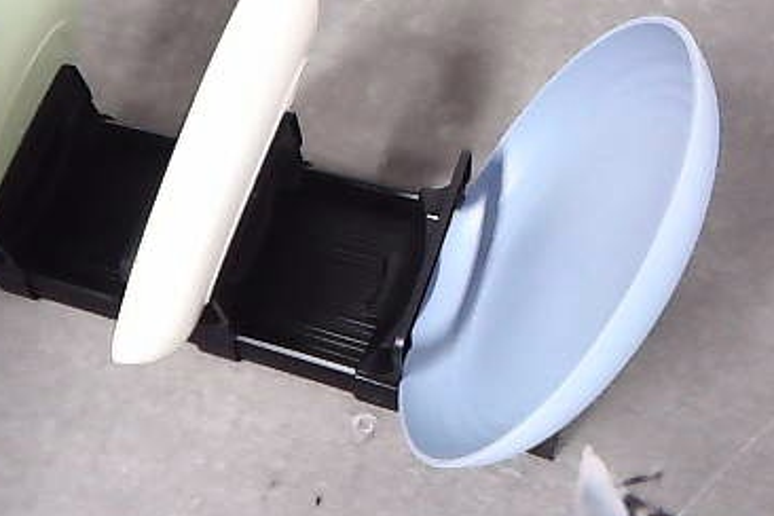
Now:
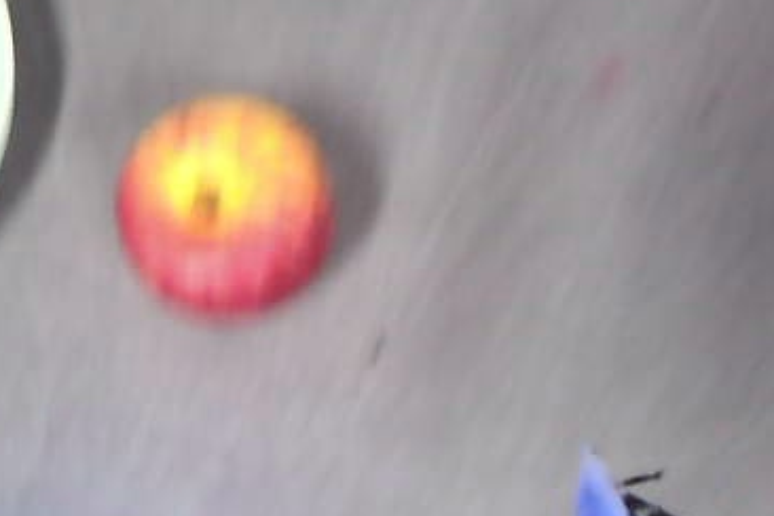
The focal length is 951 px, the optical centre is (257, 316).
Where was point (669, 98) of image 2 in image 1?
out of view
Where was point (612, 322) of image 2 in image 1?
out of view
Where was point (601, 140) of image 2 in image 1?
out of view
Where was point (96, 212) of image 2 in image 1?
out of view
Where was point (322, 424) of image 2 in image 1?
out of view
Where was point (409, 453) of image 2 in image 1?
out of view
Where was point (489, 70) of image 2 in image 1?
out of view
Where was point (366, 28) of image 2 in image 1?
out of view
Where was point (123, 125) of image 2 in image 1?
out of view
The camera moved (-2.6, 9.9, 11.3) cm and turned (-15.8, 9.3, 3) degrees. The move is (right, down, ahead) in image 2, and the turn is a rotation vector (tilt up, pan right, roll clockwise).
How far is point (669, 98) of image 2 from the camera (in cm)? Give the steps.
Same point in image 1: out of view, so can't triangulate
Depth by eye ≈ 35.1 cm
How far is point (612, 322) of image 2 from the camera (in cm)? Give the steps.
Same point in image 1: out of view, so can't triangulate
Depth by eye ≈ 34.3 cm
